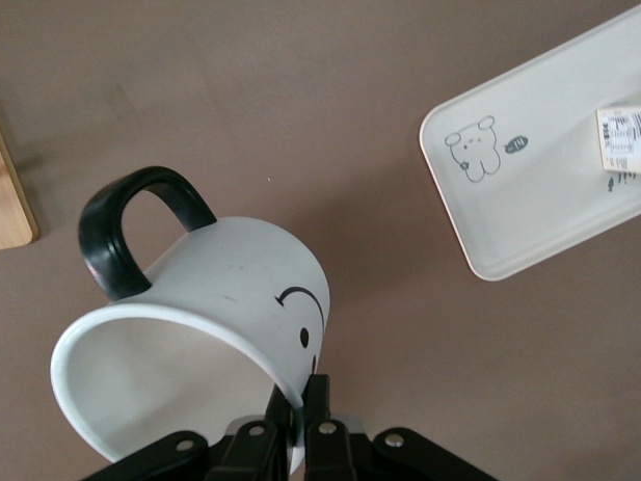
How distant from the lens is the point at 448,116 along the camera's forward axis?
44.2 centimetres

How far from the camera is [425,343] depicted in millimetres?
511

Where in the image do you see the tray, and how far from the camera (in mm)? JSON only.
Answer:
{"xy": [554, 190], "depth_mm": 469}

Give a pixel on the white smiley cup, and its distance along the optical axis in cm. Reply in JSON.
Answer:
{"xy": [232, 293], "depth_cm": 14.6}

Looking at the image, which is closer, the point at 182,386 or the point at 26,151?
the point at 182,386

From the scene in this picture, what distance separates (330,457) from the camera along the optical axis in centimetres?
9.9

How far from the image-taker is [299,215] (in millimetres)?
464

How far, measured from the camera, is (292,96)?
43.3cm

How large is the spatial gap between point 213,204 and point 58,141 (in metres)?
0.17

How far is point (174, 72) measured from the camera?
0.42 meters

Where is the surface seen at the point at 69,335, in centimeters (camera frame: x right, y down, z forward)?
(-8.1, 3.0, 13.0)

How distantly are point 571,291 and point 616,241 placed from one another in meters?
0.08

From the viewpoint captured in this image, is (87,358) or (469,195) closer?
(87,358)

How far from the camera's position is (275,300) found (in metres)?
0.16

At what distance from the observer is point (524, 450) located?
561 millimetres

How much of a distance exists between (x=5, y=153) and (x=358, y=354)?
1.500 ft

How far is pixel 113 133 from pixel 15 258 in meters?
0.19

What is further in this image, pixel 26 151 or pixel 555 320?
pixel 555 320

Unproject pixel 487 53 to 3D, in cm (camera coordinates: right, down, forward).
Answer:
(18.1, -20.2, 43.0)
